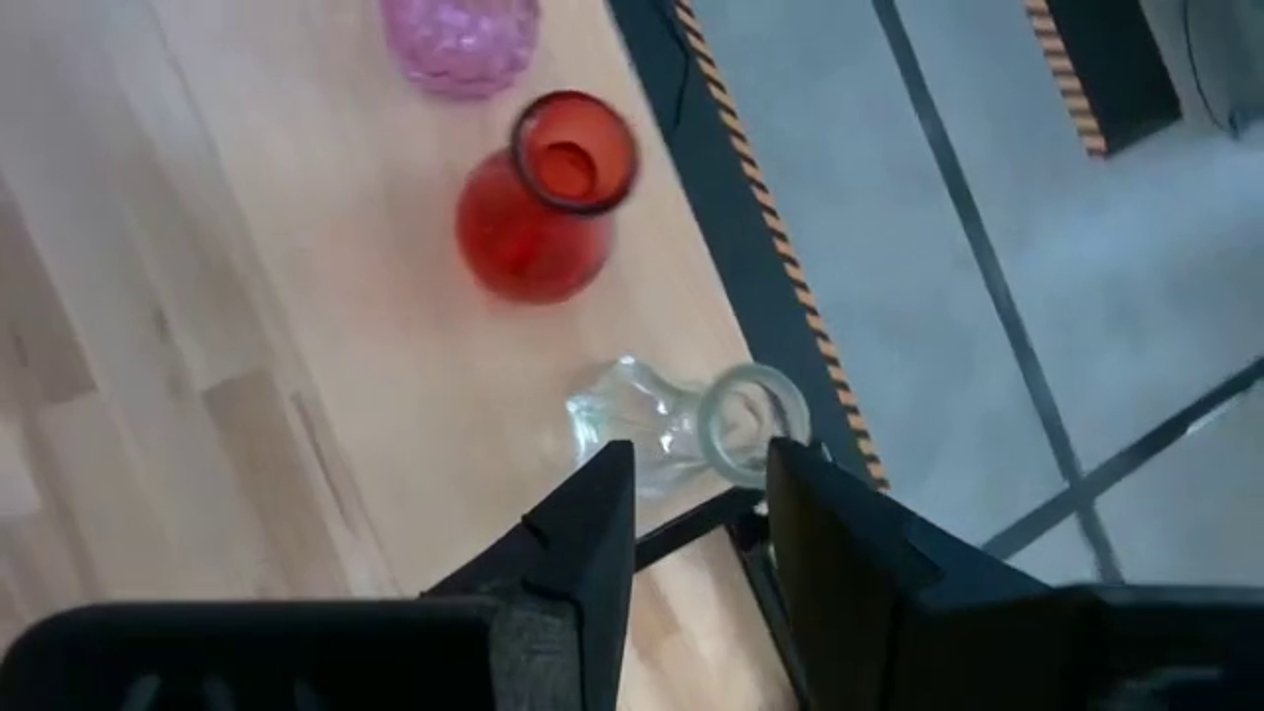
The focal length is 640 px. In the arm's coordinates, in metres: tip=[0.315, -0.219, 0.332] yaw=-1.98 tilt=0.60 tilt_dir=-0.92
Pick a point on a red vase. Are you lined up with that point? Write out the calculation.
Red vase: at (546, 188)
Spot straight below the gripper: (531, 458)
Error right in the image ~ -0.014 m, after correcting for the viewing angle (in raw pixels, the point is right of the landing spot)
Error up in the image ~ 0.085 m
Image right, in the arm's axes = (cos(yaw), sin(yaw)) = (cos(-1.98), sin(-1.98)) = (-0.398, -0.917)
Image up, in the arm's axes = (-sin(yaw), cos(yaw)) = (0.917, -0.398)
Move = error right * image right + error up * image up = -0.014 * (-0.398, -0.917) + 0.085 * (0.917, -0.398) = (0.084, -0.021) m
Goal = tip + move = (0.315, -0.219) + (0.084, -0.021) = (0.399, -0.240) m
Length of the move = sqrt(0.084**2 + (-0.021)**2) = 0.087 m
Lined up (within 0.02 m)? 0.087 >= 0.02, so no
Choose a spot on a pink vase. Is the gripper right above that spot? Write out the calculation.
Pink vase: at (463, 40)
Spot straight below the gripper: (531, 458)
Error right in the image ~ -0.041 m
Error up in the image ~ 0.170 m
Image right, in the arm's axes = (cos(yaw), sin(yaw)) = (cos(-1.98), sin(-1.98)) = (-0.398, -0.917)
Image up, in the arm's axes = (-sin(yaw), cos(yaw)) = (0.917, -0.398)
Move = error right * image right + error up * image up = -0.041 * (-0.398, -0.917) + 0.170 * (0.917, -0.398) = (0.172, -0.030) m
Goal = tip + move = (0.315, -0.219) + (0.172, -0.030) = (0.487, -0.249) m
Length of the move = sqrt(0.172**2 + (-0.030)**2) = 0.175 m
Lined up (within 0.02 m)? 0.175 >= 0.02, so no
